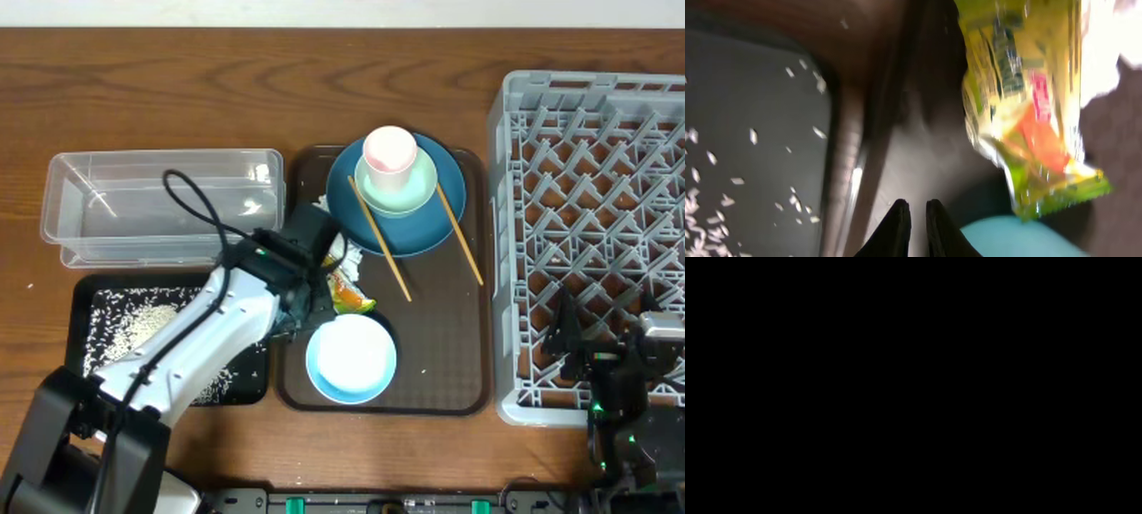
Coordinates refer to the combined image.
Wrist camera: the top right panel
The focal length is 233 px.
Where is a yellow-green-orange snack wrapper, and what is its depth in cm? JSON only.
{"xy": [1027, 107], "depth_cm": 12.0}
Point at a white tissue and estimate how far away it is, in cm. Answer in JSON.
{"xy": [1113, 42], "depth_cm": 9.7}
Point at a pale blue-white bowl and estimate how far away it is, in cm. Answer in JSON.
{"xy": [1020, 239], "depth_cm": 15.1}
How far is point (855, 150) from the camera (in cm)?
12.7
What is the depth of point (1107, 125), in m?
0.137
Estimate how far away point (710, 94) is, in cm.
11.1
